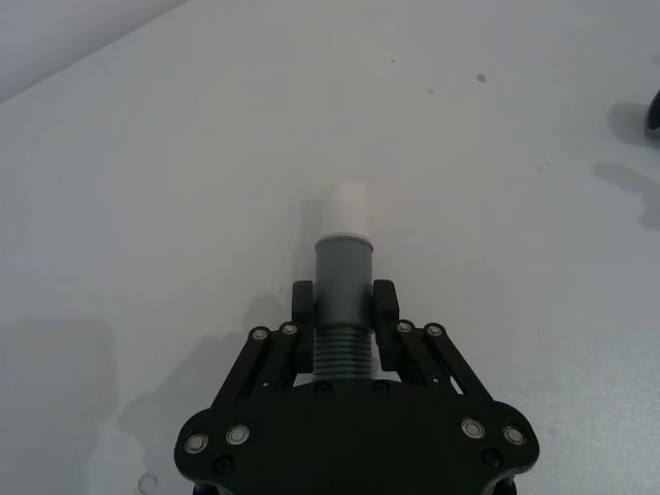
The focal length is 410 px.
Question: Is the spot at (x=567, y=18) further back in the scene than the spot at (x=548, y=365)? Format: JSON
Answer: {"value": true}

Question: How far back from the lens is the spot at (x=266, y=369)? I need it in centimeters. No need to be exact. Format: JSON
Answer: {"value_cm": 13}

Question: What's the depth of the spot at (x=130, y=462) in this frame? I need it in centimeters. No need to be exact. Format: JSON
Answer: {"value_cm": 16}

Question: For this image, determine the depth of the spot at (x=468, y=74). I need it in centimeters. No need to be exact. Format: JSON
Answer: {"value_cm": 23}

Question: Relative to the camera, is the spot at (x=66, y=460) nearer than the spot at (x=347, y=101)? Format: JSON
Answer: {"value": true}

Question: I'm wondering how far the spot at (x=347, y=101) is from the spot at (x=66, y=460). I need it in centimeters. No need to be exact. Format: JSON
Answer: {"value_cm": 21}

